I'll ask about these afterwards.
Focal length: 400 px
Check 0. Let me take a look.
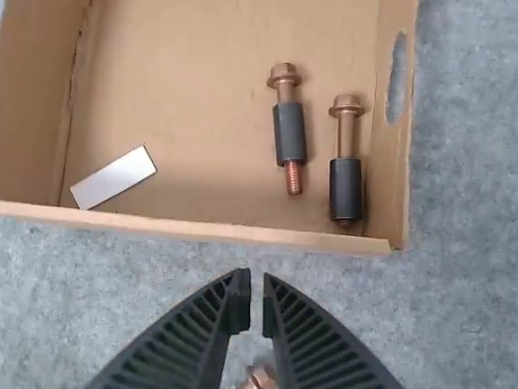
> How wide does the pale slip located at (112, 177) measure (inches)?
0.7 in
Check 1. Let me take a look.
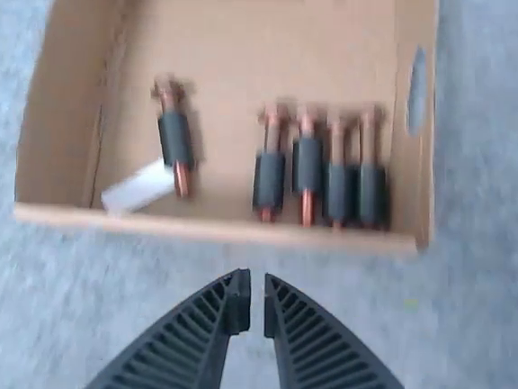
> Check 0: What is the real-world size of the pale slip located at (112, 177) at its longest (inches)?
2.0 in
